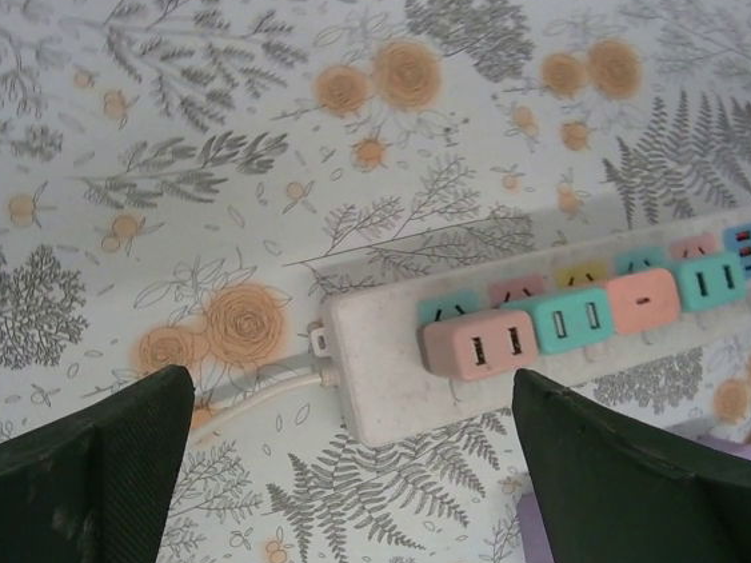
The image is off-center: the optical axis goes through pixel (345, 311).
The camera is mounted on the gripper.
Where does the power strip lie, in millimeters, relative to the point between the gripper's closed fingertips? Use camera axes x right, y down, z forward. [23, 26, 115]
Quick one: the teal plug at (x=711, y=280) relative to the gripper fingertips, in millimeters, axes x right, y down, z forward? [183, -34, 111]
